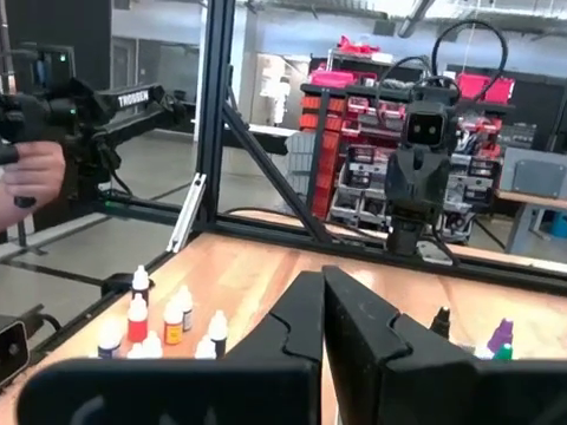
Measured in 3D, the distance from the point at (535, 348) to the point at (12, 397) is 544 millimetres.
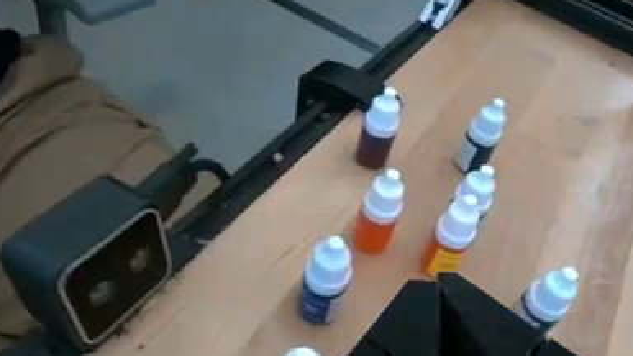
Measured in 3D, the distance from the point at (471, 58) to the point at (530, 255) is 183 millimetres.
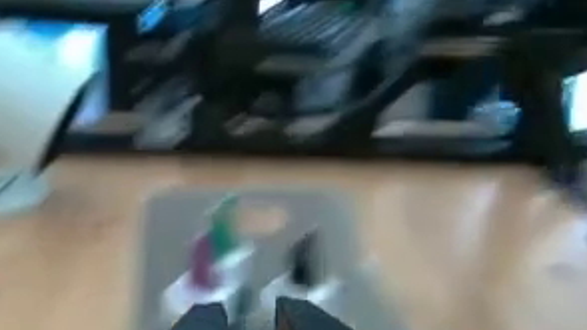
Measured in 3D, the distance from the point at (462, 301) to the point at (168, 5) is 815 millimetres.
